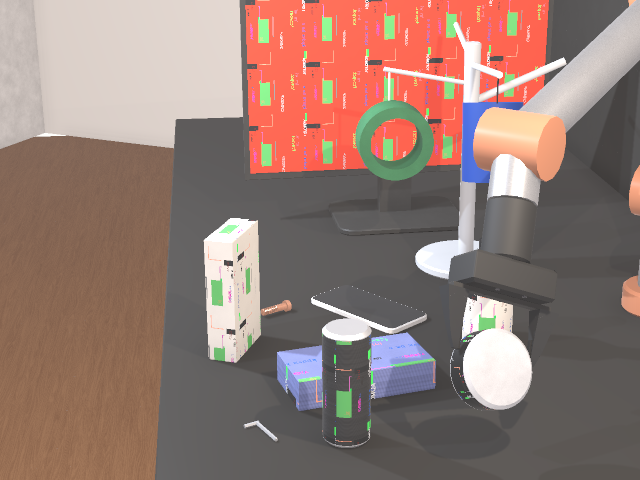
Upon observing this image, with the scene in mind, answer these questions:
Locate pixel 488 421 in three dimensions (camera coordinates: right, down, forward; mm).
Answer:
(192, 206, 1314)

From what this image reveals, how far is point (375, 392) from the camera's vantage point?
1.36 m

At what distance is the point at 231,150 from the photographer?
2445 millimetres

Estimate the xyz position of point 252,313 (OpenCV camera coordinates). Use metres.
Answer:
(-0.088, 0.096, 1.504)

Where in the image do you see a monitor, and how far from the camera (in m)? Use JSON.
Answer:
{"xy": [342, 76], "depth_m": 1.911}

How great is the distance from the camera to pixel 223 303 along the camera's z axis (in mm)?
1440

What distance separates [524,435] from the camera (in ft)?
4.21

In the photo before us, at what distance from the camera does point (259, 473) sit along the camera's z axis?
3.972ft

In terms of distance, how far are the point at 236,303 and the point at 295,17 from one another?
0.61 metres

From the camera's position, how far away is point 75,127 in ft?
19.12

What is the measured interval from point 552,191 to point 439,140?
302 mm

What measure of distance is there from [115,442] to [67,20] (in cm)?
325.1

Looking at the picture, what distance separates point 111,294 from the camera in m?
3.84

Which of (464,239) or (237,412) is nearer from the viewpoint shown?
(237,412)

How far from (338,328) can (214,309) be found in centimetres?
26.4

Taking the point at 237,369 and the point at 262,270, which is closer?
the point at 237,369

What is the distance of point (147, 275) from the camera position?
4.00m
